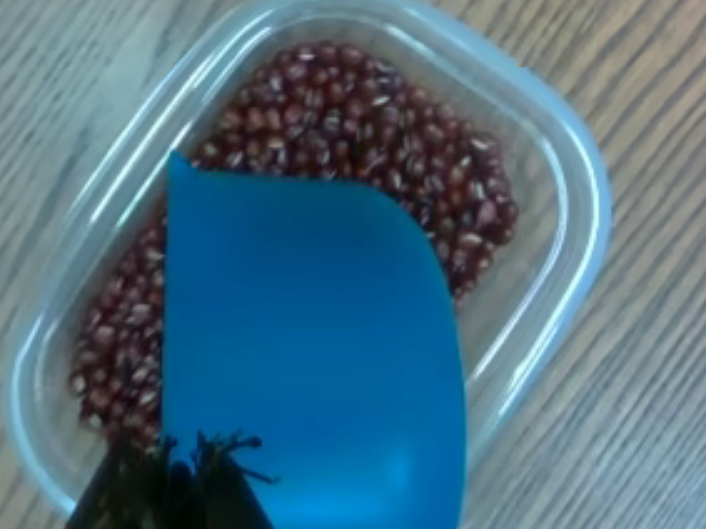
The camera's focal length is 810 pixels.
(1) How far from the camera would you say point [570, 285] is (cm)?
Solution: Around 21.8 centimetres
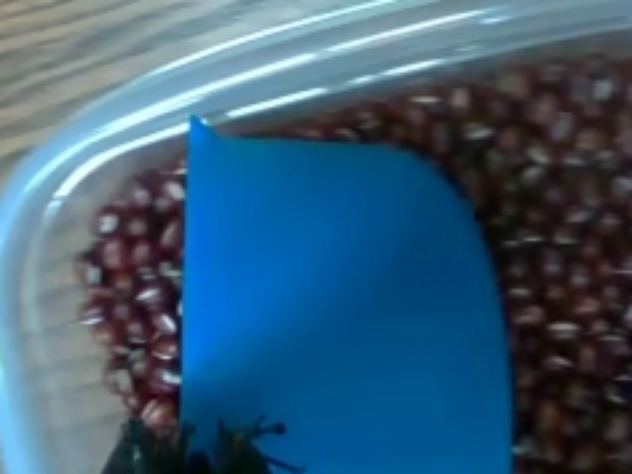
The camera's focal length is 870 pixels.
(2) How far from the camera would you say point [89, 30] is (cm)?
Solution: Around 22.1 centimetres
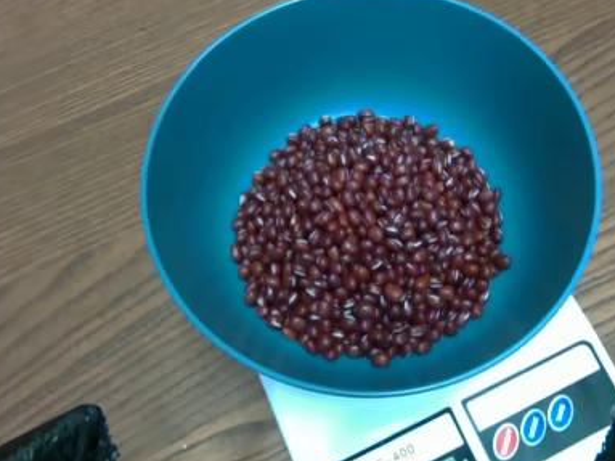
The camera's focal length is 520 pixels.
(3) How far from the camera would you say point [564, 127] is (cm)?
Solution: Around 19.3 centimetres
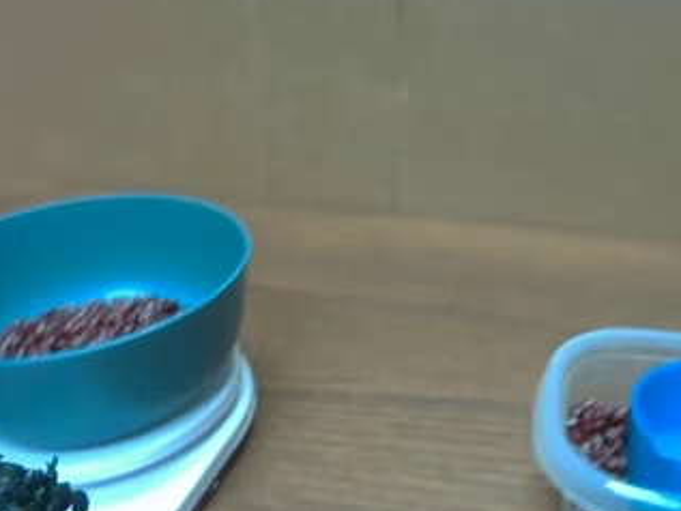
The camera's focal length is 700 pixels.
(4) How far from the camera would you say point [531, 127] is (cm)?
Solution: Around 57.7 centimetres
